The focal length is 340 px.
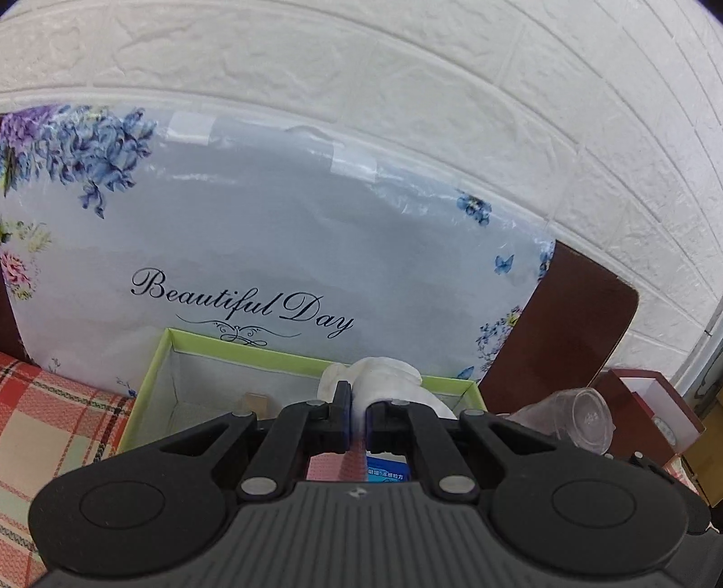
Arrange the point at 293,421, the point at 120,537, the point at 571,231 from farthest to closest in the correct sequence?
the point at 571,231 → the point at 293,421 → the point at 120,537

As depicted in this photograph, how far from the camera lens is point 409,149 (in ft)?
0.698

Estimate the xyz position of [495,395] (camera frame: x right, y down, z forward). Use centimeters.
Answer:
(15.4, 10.0, 34.1)

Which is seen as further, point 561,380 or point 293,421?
point 561,380

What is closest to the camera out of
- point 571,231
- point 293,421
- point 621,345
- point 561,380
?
point 293,421

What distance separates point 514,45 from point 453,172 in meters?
0.118

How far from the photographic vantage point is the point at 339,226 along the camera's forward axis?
21.2 centimetres

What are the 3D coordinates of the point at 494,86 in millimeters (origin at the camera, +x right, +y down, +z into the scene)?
(100, -160, 191)

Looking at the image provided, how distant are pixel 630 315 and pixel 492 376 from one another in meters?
0.217

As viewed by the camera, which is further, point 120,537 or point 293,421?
point 293,421

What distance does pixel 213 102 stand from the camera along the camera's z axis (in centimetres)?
17.2

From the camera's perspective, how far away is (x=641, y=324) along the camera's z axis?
1.228 ft

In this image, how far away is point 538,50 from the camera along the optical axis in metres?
0.173

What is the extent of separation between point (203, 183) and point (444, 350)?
230 millimetres

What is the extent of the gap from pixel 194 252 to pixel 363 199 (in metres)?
0.116

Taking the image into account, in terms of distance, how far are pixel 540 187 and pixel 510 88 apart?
0.088 metres

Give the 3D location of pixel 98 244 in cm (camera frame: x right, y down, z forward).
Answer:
(-18.3, -4.3, 18.3)

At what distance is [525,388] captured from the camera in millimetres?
344

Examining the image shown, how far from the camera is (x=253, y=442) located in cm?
8.7

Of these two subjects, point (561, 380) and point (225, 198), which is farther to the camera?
point (561, 380)

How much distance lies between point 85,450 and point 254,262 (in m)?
0.220

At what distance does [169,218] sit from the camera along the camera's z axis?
187 millimetres

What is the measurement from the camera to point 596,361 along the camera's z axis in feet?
1.156
